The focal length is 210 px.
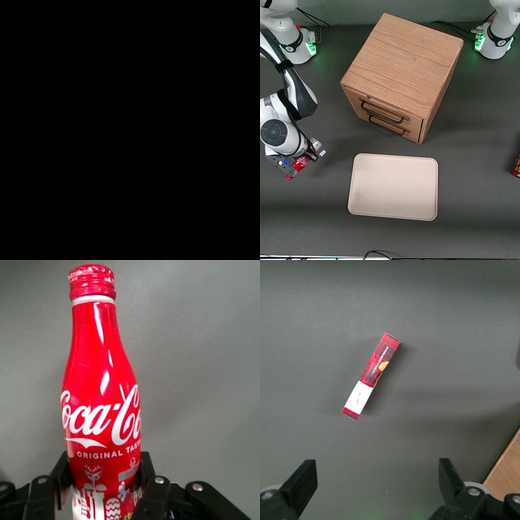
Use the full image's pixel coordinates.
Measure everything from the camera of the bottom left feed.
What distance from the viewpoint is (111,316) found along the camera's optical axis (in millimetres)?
121

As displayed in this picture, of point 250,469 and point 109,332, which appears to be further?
point 250,469

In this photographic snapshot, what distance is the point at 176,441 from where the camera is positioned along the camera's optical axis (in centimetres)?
32.6

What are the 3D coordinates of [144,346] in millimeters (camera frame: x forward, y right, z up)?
(294, 20, 61)

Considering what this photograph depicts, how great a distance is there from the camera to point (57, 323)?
263mm

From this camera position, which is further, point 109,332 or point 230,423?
point 230,423

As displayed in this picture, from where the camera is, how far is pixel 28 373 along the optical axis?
263mm

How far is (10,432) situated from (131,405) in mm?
223

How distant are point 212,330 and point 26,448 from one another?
1.030 ft

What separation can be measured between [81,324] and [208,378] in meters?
0.26

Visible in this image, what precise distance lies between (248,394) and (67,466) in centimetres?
31.8

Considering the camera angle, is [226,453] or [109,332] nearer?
[109,332]

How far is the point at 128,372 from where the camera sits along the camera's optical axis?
0.402ft

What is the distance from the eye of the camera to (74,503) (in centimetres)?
13.2

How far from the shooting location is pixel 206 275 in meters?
0.30

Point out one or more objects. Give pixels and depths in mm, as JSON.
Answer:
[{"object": "bottle", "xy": [100, 401], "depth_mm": 111}]

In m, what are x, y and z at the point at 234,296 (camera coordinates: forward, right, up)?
(0.315, 0.154, 0.138)

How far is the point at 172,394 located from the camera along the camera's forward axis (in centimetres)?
31.4
